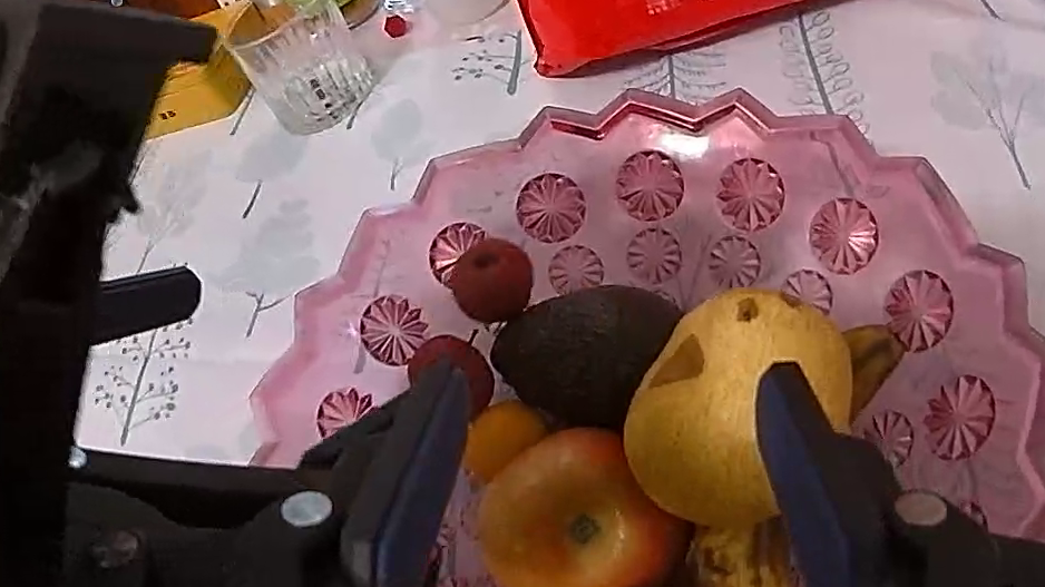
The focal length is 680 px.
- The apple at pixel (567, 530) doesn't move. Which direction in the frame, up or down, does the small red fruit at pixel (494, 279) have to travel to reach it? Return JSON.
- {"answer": "down"}
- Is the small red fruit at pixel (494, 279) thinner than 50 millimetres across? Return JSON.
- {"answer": true}
